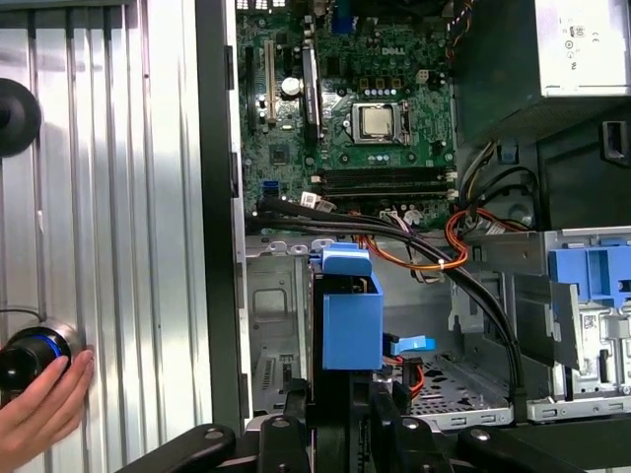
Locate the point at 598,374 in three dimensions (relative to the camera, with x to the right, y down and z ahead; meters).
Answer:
(0.217, 0.102, 0.296)

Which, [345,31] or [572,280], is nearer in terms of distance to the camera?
[572,280]

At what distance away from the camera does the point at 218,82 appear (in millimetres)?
264

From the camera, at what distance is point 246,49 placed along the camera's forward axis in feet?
1.37

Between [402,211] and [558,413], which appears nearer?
[558,413]

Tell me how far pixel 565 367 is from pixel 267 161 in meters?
0.33

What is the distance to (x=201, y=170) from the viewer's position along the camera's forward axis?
0.26m

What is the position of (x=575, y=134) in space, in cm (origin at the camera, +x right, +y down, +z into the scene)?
(26.6, -11.0, 39.6)

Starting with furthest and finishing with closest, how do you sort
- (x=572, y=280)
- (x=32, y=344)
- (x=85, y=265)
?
(x=85, y=265), (x=32, y=344), (x=572, y=280)

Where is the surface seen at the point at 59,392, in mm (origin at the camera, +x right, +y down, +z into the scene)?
(-250, 148, 376)

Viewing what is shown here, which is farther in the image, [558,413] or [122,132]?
[122,132]

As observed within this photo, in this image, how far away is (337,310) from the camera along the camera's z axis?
129 mm

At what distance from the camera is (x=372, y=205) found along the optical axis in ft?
1.37

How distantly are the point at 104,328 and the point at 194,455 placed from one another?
15.35 inches

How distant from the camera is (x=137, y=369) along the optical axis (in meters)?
0.42

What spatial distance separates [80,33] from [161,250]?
0.26 m

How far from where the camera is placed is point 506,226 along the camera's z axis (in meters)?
0.39

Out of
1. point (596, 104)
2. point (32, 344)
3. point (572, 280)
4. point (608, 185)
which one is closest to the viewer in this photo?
point (572, 280)

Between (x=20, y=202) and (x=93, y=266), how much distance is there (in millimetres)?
103

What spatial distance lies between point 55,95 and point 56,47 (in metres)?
0.05

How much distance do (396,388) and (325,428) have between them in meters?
0.15

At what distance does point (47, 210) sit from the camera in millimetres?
419

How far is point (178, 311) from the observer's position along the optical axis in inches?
16.90
